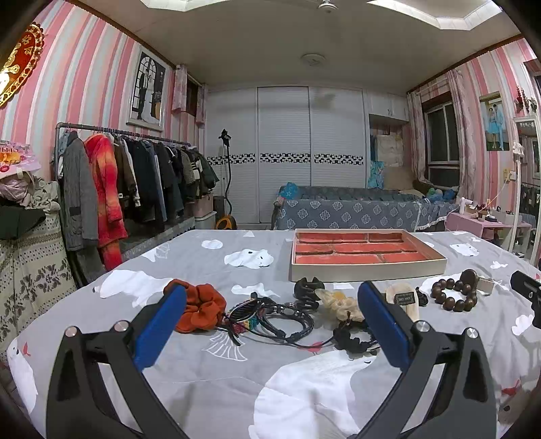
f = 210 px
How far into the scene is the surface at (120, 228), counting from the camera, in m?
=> around 1.058 m
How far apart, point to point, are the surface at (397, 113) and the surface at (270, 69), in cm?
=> around 247.0 cm
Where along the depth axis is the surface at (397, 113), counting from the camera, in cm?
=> around 301.3 cm
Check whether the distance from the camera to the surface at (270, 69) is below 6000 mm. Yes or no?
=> yes
